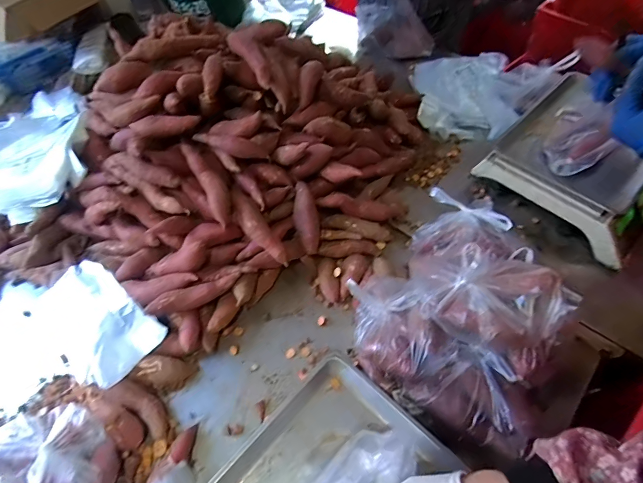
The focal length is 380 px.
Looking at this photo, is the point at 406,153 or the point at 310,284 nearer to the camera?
the point at 310,284

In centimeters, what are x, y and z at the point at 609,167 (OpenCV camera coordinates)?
(52.3, -13.5, 71.7)

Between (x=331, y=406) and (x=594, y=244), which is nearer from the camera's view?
(x=331, y=406)

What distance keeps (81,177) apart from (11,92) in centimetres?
68.0

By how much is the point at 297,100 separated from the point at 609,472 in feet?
2.22

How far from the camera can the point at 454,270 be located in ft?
1.89

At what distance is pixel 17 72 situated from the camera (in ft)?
3.37

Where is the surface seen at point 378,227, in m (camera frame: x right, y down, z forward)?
(0.108, -0.027, 0.734)

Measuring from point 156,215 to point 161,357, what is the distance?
0.26m

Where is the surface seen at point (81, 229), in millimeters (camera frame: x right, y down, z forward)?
(-485, -24, 732)

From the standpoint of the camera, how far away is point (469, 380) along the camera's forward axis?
55.9cm

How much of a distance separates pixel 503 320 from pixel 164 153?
62.4 centimetres

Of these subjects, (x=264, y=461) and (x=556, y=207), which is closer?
(x=264, y=461)

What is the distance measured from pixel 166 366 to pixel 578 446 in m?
0.56

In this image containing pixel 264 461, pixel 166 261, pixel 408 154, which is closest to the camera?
pixel 264 461

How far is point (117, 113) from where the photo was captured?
682mm

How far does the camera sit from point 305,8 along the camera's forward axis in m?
1.24

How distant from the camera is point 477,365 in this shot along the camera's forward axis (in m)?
0.56

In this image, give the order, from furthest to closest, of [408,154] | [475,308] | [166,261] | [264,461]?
[408,154] > [166,261] > [475,308] > [264,461]

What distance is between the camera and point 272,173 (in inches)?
27.72

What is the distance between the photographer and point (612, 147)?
25.67 inches

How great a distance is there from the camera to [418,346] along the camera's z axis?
1.831 feet

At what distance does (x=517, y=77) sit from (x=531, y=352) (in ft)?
2.23
